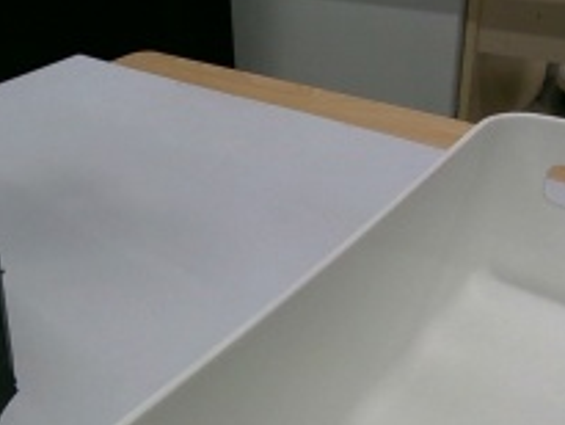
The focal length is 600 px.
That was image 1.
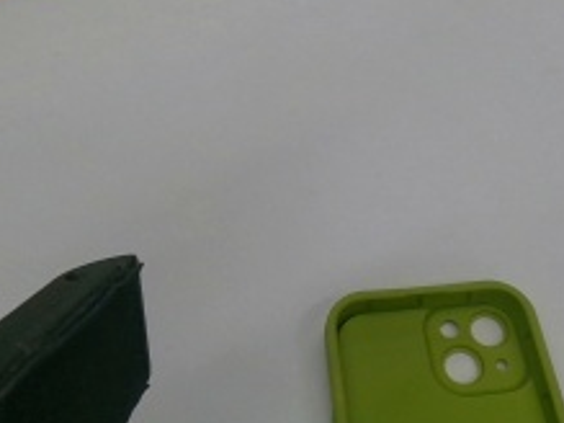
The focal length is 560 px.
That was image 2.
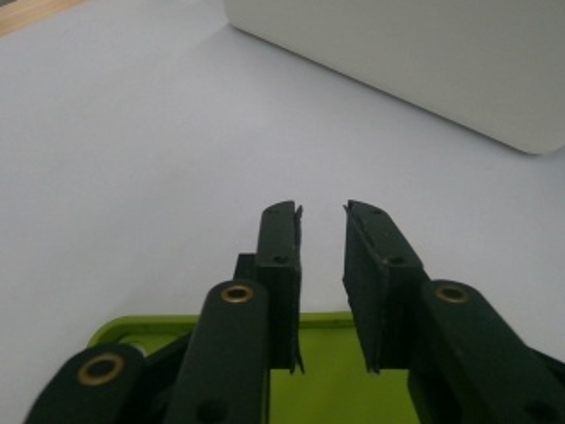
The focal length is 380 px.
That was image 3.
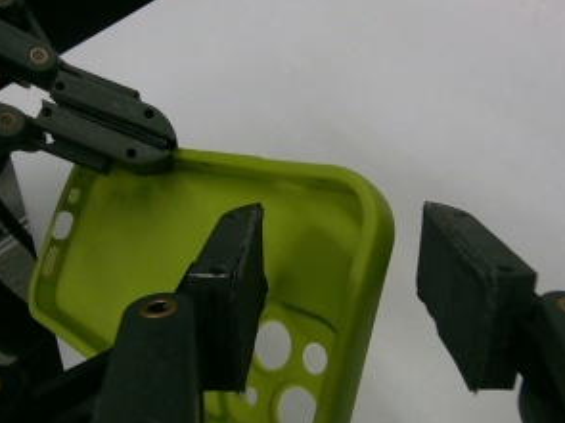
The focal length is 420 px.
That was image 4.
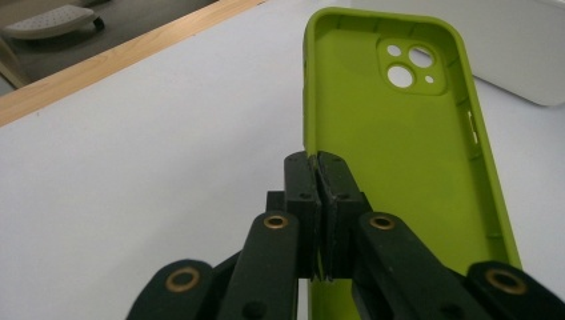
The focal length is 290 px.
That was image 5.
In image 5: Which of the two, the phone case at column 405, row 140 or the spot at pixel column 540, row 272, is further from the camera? spot at pixel column 540, row 272
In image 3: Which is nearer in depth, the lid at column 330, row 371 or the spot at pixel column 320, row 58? lid at column 330, row 371
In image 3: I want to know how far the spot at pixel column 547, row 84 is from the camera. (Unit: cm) 19.6
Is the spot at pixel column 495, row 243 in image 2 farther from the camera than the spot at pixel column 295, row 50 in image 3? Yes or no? no
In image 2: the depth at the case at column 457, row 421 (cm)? 18.1
